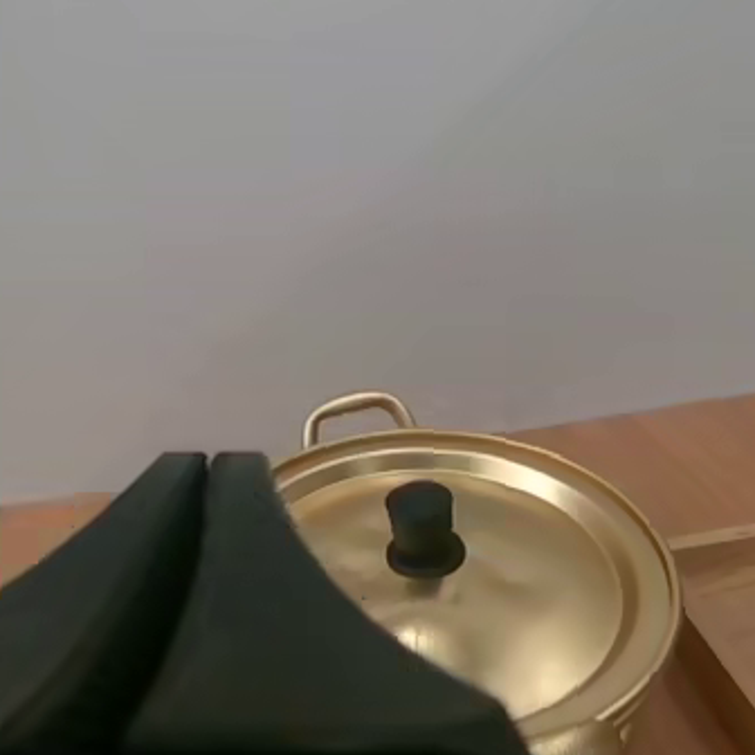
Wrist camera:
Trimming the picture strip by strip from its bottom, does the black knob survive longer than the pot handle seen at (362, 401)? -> No.
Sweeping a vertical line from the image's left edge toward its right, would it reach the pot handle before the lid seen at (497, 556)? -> Yes.
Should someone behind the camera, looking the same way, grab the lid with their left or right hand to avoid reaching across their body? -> Right.
